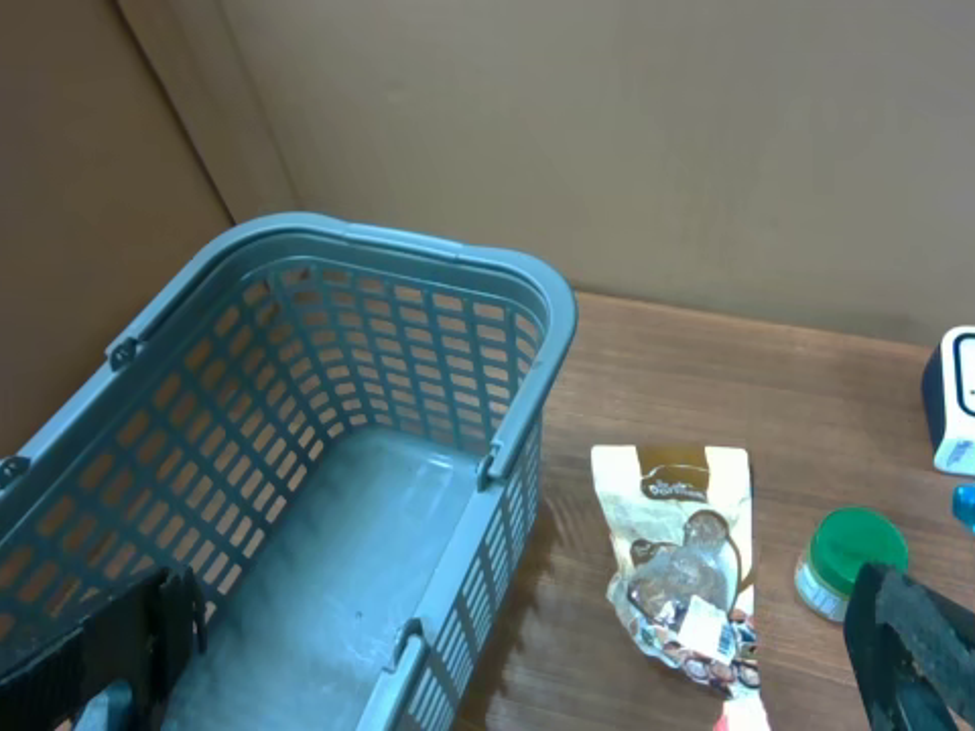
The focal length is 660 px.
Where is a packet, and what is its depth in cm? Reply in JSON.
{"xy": [673, 490], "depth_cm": 60.4}
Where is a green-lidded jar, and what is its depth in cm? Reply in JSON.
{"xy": [858, 539], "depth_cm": 51.0}
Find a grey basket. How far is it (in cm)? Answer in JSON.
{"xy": [289, 449], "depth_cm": 62.2}
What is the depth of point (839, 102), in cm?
57.7
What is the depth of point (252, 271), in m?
0.534
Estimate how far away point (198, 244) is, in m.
0.738
